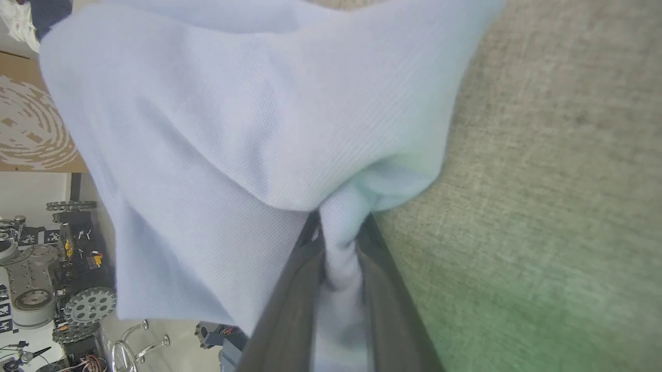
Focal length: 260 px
If you stretched a string from the spot at pixel (x=508, y=253) straight to the spot at pixel (x=513, y=63), how long would it be in mm? Just the number. -> 51
At what distance from the camera does the spot at pixel (x=513, y=63) appear in mm? Just the number. -> 62
Estimate the distance between the camera and the spot at pixel (x=508, y=253). Give it in mm. Just the number. -> 72
The spot at pixel (x=435, y=264) is how far from the camera in mm? Just the number. -> 85
